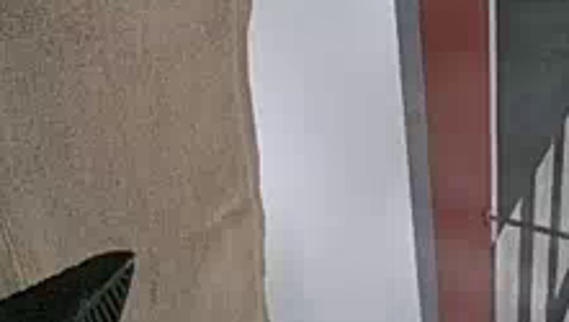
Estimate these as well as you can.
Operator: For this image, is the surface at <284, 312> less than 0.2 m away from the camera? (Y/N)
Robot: N
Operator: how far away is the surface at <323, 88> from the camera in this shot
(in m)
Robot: It's roughly 0.454 m from the lens.
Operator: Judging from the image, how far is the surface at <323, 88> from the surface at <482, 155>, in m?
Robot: Estimated: 3.073 m.
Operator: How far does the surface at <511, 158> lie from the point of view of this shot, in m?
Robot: Depth: 3.831 m.
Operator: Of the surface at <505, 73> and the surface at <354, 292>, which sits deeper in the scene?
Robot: The surface at <505, 73>.
